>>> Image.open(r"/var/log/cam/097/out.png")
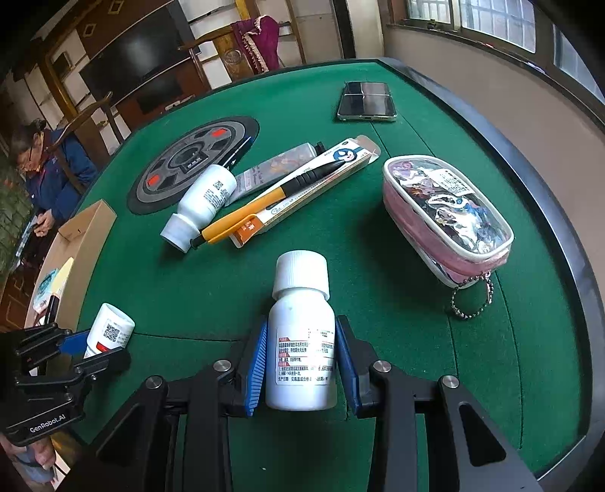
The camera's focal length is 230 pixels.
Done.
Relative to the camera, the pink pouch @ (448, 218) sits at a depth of 11.0 cm.
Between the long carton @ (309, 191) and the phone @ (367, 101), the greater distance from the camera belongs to the phone.
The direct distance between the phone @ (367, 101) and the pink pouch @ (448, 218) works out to 24.9 cm.
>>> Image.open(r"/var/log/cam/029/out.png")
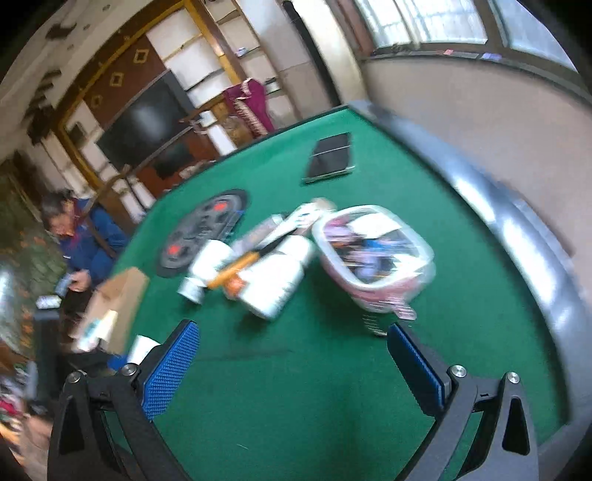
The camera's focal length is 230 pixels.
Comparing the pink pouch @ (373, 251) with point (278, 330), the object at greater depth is point (278, 330).
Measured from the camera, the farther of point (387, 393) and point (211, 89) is point (211, 89).
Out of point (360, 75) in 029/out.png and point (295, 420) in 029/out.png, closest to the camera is point (295, 420) in 029/out.png.
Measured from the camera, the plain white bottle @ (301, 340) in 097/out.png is 9.2 cm away.
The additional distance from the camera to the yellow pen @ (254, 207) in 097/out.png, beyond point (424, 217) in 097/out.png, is 4.9 cm.
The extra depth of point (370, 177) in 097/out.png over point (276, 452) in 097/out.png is 8.9 cm.
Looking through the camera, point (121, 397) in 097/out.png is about 12.6 cm away.
